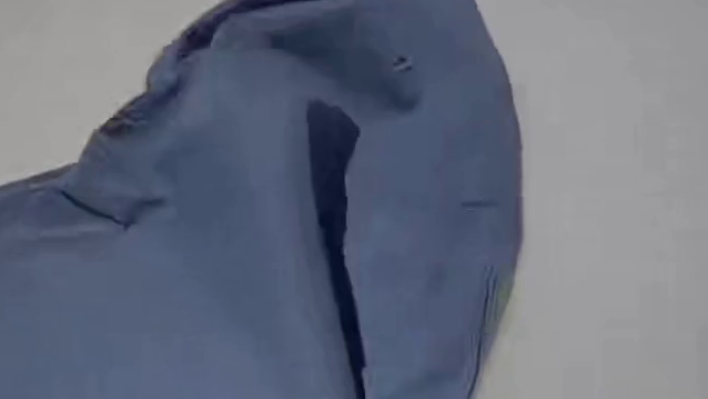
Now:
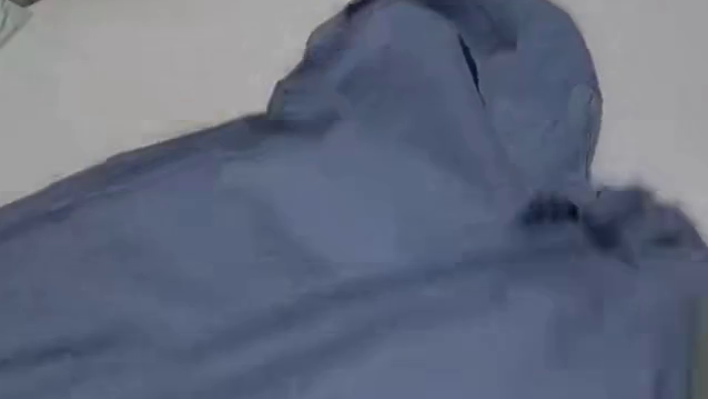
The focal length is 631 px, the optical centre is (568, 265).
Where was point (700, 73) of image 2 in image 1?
out of view
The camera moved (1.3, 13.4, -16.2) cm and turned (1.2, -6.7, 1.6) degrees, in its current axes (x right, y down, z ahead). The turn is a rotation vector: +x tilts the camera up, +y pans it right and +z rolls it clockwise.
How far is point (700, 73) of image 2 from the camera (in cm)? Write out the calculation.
Same point in image 1: out of view, so can't triangulate
Depth by eye ≈ 29.7 cm
